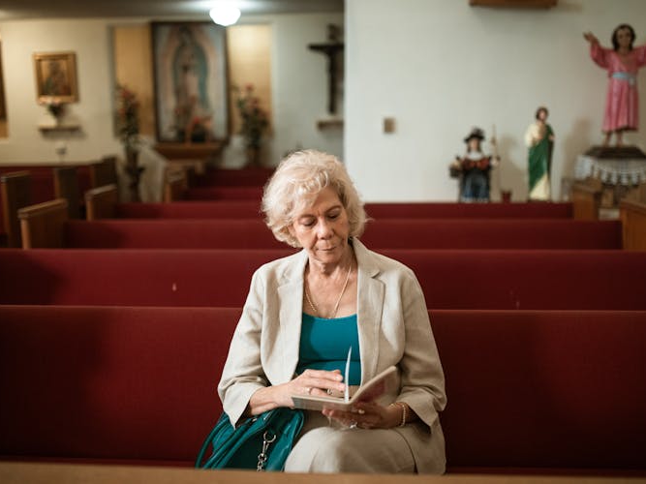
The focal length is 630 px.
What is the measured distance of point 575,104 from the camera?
610 cm

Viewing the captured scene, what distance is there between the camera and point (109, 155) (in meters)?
9.74

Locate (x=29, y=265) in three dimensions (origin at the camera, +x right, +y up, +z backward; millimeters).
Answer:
(-1247, -101, -2667)

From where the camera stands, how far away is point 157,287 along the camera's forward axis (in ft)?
8.67

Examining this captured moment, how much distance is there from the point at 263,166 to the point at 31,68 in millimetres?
3884

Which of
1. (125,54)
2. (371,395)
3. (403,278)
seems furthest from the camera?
(125,54)

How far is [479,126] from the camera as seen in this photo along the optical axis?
20.3 feet

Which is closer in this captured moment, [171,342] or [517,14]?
[171,342]

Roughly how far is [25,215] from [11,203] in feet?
4.49

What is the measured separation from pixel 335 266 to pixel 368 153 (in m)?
4.58

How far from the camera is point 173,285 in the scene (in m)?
2.63

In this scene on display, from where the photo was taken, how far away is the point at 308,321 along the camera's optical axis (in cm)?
181

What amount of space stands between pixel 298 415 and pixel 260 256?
1.02 metres

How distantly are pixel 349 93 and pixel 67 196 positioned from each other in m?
3.10

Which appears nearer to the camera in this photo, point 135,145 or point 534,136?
point 534,136

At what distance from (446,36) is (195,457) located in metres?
5.20

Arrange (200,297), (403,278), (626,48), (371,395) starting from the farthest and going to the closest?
(626,48) → (200,297) → (403,278) → (371,395)

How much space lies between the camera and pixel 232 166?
957cm

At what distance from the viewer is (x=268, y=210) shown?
1886mm

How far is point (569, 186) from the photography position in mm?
6030

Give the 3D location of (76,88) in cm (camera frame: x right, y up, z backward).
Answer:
(-376, 234, -958)

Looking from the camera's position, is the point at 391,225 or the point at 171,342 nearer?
the point at 171,342

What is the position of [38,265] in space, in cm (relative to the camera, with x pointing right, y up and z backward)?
(-121, -10, -267)
